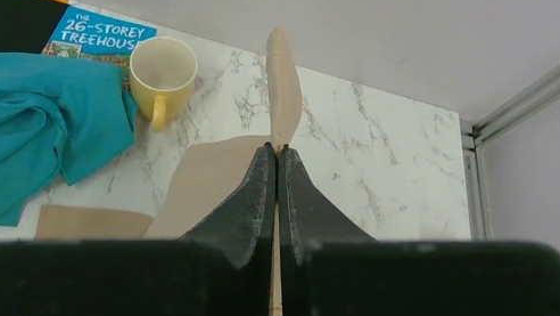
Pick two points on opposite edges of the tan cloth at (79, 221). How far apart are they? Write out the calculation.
Real size ~ 12.6 cm
Edge pixels: (38, 221), (151, 221)
Size in the image = 151 - 38 = 113 px
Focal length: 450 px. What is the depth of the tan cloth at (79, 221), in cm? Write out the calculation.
Depth = focal length * real size / size in the image = 450 * 12.6 / 113 = 50.2 cm
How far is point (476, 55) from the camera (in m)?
0.656
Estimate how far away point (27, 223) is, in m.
0.499
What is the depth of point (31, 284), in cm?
3.2
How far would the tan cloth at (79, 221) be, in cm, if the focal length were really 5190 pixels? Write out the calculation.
Depth = focal length * real size / size in the image = 5190 * 12.6 / 113 = 578.7 cm
